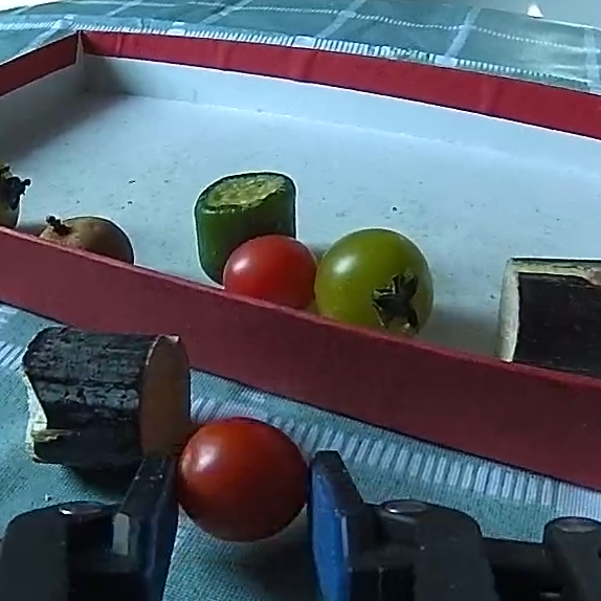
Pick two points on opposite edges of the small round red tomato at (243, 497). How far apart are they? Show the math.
Actual size ~ 2.2 cm
Edge pixels: (243, 418), (243, 541)
Apparent size = 541 - 418 = 123 px
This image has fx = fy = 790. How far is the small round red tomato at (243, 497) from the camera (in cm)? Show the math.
Depth = focal length * actual size / apparent size = 790 * 2.2 / 123 = 14.1 cm
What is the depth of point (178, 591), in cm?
15.9
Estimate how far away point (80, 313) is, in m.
0.230
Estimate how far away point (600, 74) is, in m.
0.445
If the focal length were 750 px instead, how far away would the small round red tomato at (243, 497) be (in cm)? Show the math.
Depth = focal length * actual size / apparent size = 750 * 2.2 / 123 = 13.4 cm
